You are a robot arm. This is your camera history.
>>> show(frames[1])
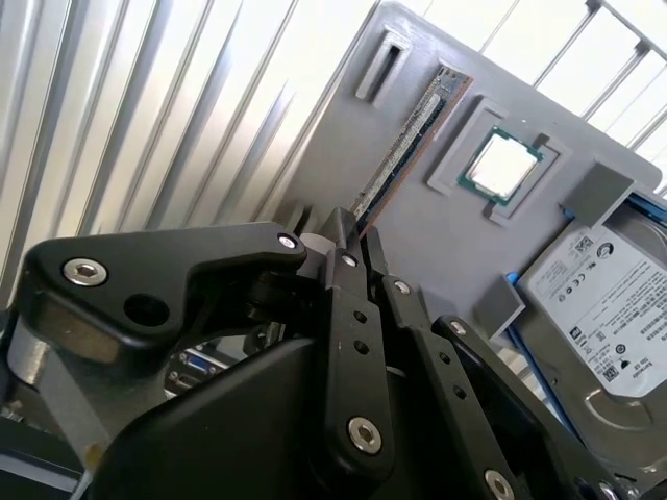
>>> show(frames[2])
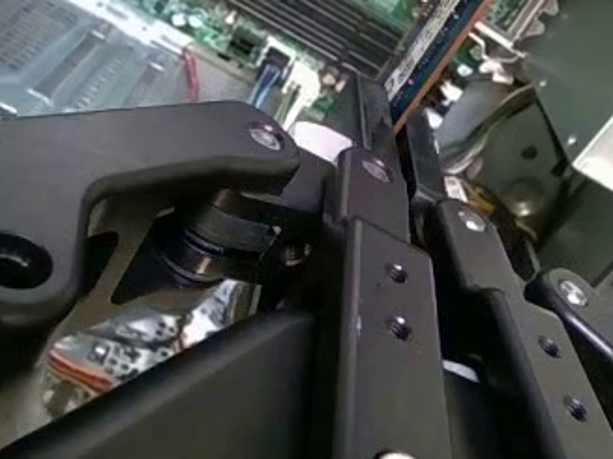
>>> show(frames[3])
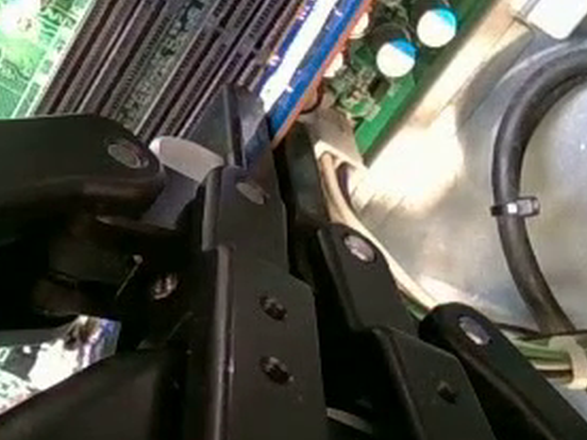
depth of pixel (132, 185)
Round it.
about 4 inches
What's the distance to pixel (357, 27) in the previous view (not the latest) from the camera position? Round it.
about 16 inches
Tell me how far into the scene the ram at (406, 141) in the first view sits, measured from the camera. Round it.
about 5 inches
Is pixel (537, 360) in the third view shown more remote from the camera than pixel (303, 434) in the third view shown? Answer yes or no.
yes
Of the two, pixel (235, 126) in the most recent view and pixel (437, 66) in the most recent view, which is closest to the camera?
pixel (235, 126) in the most recent view
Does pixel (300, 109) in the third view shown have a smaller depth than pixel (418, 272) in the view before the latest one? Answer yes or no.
no
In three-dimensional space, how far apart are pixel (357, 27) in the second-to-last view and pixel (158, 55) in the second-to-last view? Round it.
about 5 inches
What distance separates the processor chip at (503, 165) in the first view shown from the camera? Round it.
about 9 inches
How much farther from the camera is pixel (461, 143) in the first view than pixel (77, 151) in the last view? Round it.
5 inches
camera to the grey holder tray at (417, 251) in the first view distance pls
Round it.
about 11 inches
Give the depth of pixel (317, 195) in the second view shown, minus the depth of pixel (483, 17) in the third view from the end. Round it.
-4 inches
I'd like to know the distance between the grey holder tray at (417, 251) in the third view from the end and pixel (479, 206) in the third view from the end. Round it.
about 2 inches
